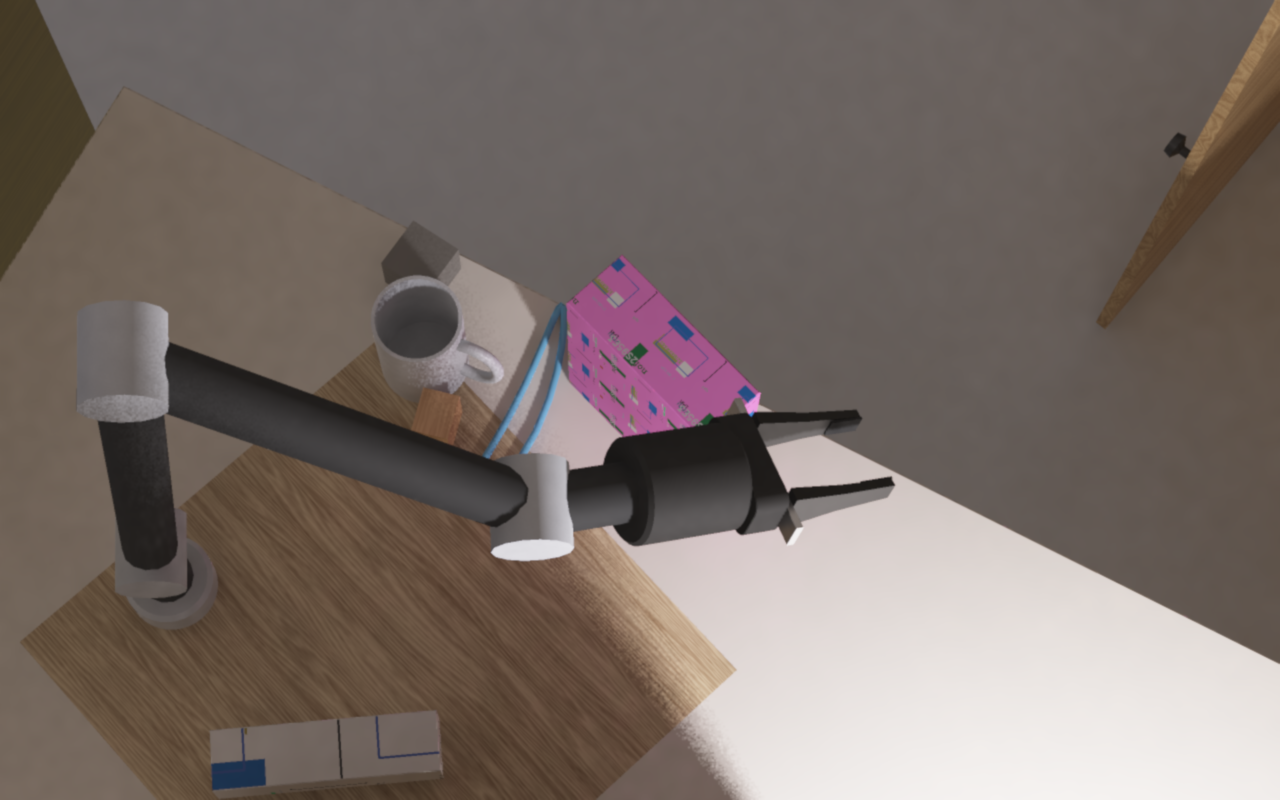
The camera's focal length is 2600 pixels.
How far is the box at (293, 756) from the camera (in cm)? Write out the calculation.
Actual size: about 17.6 cm
Endpoints: (211, 764), (440, 744)
Size in pixels = sqrt((440 - 211)^2 + (764 - 744)^2) = 230 px
Depth = focal length * actual size / size in pixels = 2600 * 17.6 / 230 = 199.0 cm
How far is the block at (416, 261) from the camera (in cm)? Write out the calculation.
Actual size: about 5.4 cm
Endpoints: (394, 247), (449, 283)
Size in pixels = sqrt((449 - 394)^2 + (283 - 247)^2) = 66 px
Depth = focal length * actual size / size in pixels = 2600 * 5.4 / 66 = 212.7 cm
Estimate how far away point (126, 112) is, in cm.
220.0
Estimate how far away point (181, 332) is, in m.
2.142
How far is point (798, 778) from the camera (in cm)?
203.9
